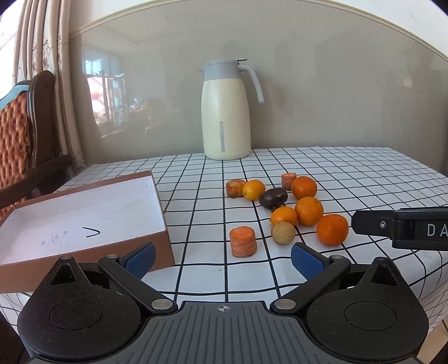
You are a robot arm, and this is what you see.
If the camera panned right, would the orange at <332, 230>'s distance from the centre of the view grow?
=> no
Suppose a robot drags the orange at <332, 230> a little to the left. Relative to the image, is that toward the centre or away from the centre?
=> toward the centre
Would a depth camera at this viewpoint give the cream jug a lesser depth reading than the tan ball?
=> no
